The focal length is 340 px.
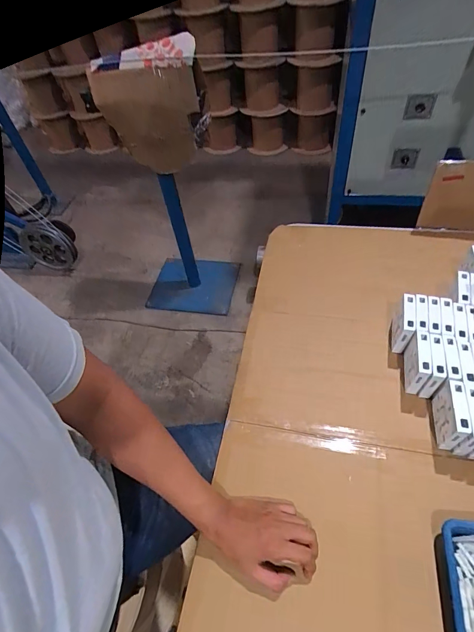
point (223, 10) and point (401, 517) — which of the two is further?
point (223, 10)

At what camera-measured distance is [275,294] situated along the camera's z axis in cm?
82.3

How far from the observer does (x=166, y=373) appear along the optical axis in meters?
1.574

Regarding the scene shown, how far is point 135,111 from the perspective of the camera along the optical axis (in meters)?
1.073

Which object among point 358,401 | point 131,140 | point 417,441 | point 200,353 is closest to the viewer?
point 417,441

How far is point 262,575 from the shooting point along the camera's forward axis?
1.549 ft

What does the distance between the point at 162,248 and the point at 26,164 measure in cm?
115.8

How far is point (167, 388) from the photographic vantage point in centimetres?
150.1

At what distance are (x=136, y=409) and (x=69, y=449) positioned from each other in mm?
124

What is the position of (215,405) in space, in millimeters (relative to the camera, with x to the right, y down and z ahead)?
(-91, 372, 1427)

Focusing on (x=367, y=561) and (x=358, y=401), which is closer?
(x=367, y=561)

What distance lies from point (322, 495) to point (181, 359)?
1.128 metres

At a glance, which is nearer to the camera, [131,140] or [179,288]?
[131,140]

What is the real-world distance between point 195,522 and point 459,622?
14.09 inches

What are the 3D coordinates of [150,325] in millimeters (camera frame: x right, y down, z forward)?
(-440, 47, 1746)

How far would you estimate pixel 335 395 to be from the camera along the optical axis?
0.667m

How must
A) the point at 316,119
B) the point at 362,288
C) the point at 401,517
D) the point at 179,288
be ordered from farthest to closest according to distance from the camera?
the point at 316,119, the point at 179,288, the point at 362,288, the point at 401,517

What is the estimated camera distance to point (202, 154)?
249.5 centimetres

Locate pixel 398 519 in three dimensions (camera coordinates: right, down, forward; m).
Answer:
(0.243, 0.308, 0.518)

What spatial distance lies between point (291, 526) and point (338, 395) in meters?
0.259

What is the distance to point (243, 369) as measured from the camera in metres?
0.695

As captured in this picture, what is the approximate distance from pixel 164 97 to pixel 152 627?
139.5 centimetres

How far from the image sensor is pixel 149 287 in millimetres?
1852
